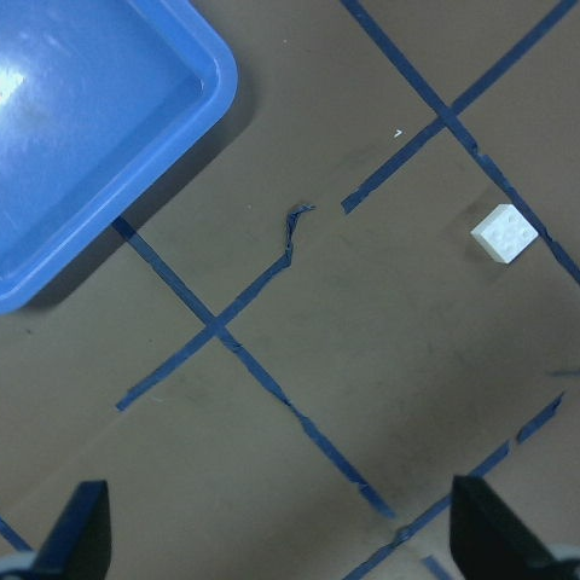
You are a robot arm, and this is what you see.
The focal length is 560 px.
how much to nudge the hand left or right for the small white square plastic brick at column 505, row 232
[inches] Count right as positive. 7.4
up or down in the picture so the gripper points at the small white square plastic brick at column 505, row 232 up
how far forward must the claw go to be level with the small white square plastic brick at column 505, row 232
[inches] 10.6
